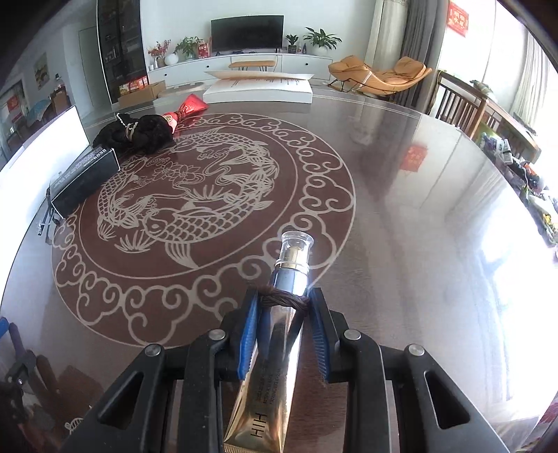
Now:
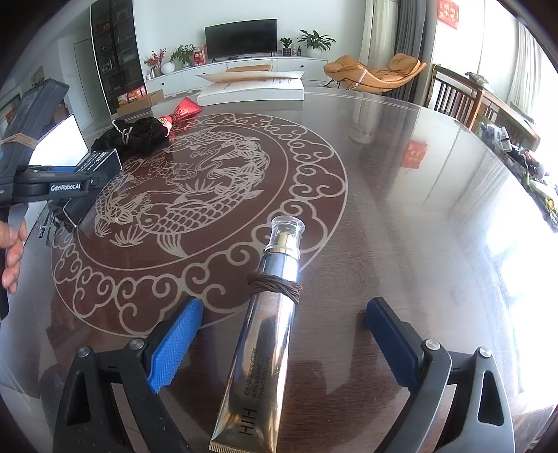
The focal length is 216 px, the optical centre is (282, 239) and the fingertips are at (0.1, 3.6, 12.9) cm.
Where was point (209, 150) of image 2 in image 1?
[216, 152]
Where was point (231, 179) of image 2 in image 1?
[240, 187]
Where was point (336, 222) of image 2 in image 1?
[344, 238]
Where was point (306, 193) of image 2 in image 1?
[315, 206]
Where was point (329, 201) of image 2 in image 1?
[337, 216]
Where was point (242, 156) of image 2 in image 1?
[251, 163]
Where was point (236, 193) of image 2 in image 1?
[246, 203]
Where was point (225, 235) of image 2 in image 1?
[236, 247]
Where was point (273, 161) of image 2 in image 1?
[282, 170]
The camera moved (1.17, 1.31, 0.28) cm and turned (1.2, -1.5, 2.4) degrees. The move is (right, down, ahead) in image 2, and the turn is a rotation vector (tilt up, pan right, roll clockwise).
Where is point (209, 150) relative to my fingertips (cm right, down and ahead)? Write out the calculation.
In image 1: (216, 152)
Lens distortion: too large to triangulate
Depth by eye ≈ 22.5 cm
Right of the camera ≈ -8.5 cm
Down from the camera ≈ -10.4 cm
Offset = (right, down, depth) - fingertips = (-8.5, -10.4, 22.5) - (0.1, 3.6, 12.9) = (-8.6, -14.0, 9.6) cm
Between the fingers? no
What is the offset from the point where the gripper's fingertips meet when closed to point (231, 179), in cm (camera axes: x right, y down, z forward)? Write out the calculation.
In image 1: (240, 187)
Lens distortion: small
Without the rotation = (240, 187) rotated by (-1.2, 1.5, -2.4) degrees = (244, 194)
Disparity in y = 194 - 179 = 15 px
Pixels from centre = 194 - 239 = -45 px
Depth = (focal length × move down - pixels from centre × move ahead) / disparity = (216 × 1.31 - (-45) × 0.28) / 15 = (282.96 - (-12.6)) / 15 = 295.56 / 15 = 19.7 cm
Right of the camera ≈ -4.9 cm
Down from the camera ≈ -5.7 cm
Offset = (right, down, depth) - fingertips = (-4.9, -5.7, 19.7) - (0.1, 3.6, 12.9) = (-5.0, -9.3, 6.8) cm
Between the fingers? no
